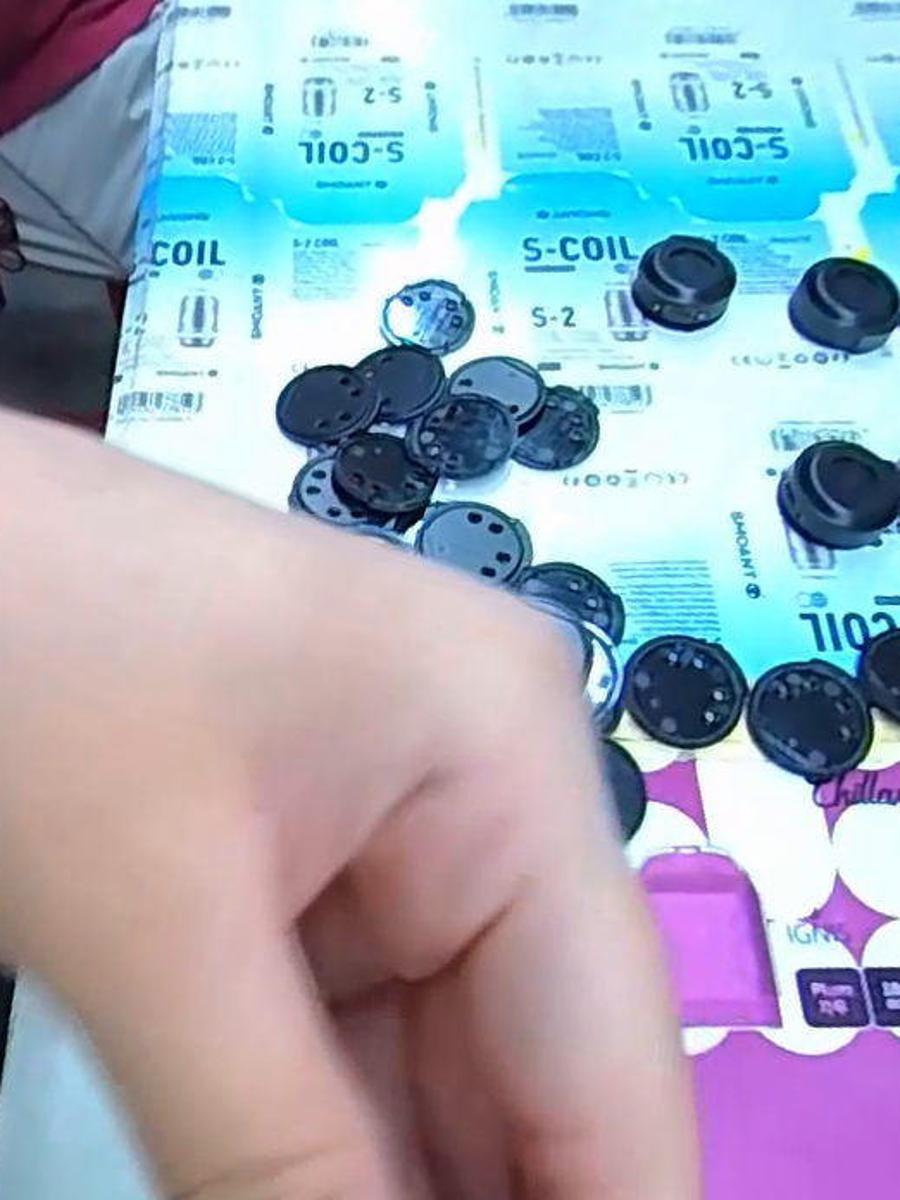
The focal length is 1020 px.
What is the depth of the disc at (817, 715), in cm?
25.5
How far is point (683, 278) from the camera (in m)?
0.31
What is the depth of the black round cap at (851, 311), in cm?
31.4
